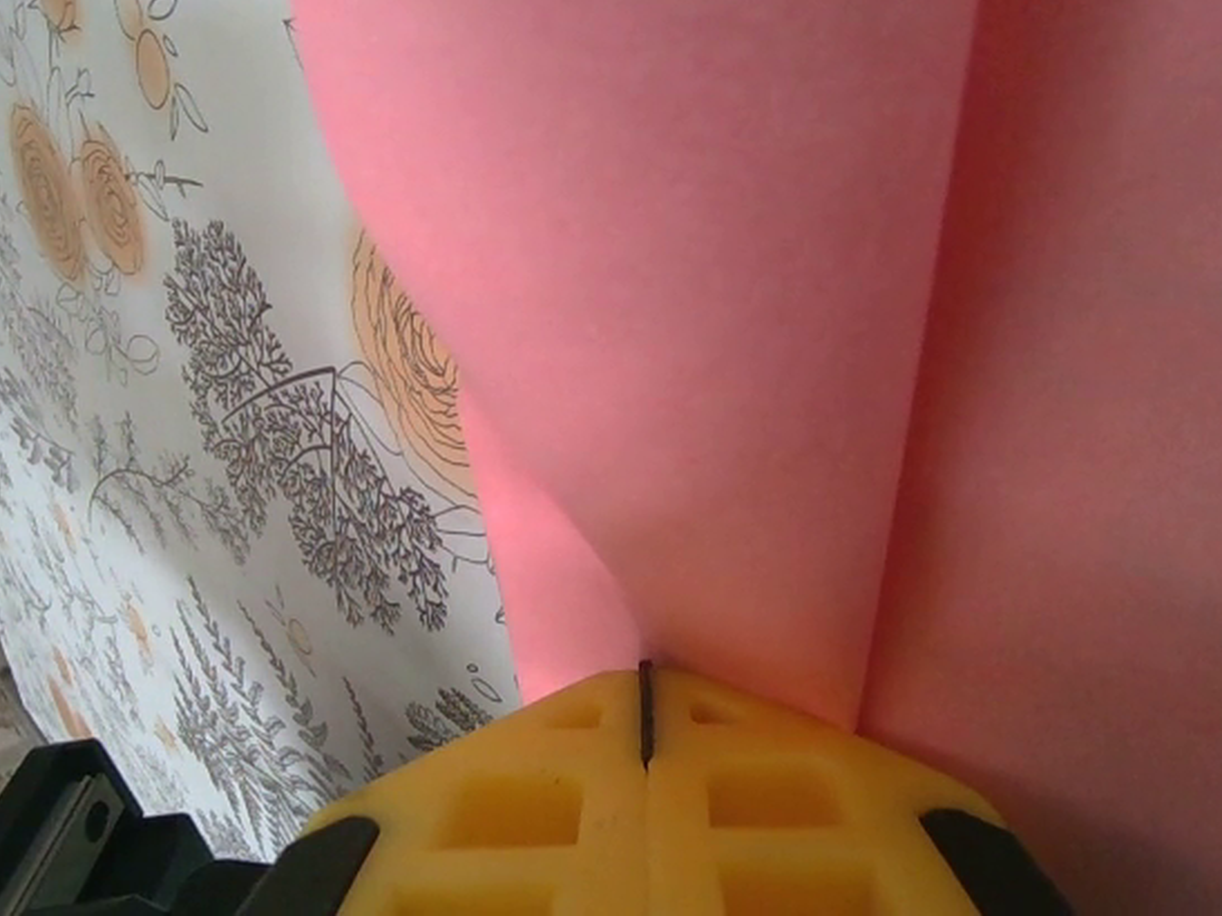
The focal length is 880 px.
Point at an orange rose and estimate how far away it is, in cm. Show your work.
Position in the image: (414, 369)
Edge pixels: (364, 235), (460, 497)
Size in pixels = √((460 − 364)² + (497 − 235)²) = 279 px
True size ≈ 3.5 cm
Distance from the camera = focal length × true size / size in pixels = 880 × 3.5 / 279 = 11.0 cm
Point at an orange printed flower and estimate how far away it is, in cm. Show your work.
Position in the image: (45, 184)
Edge pixels: (24, 104), (72, 280)
Size in pixels = √((72 − 24)² + (280 − 104)²) = 182 px
True size ≈ 3.9 cm
Distance from the camera = focal length × true size / size in pixels = 880 × 3.9 / 182 = 18.9 cm
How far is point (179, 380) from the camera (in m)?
0.170
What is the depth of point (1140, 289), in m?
0.052
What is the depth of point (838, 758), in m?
0.070
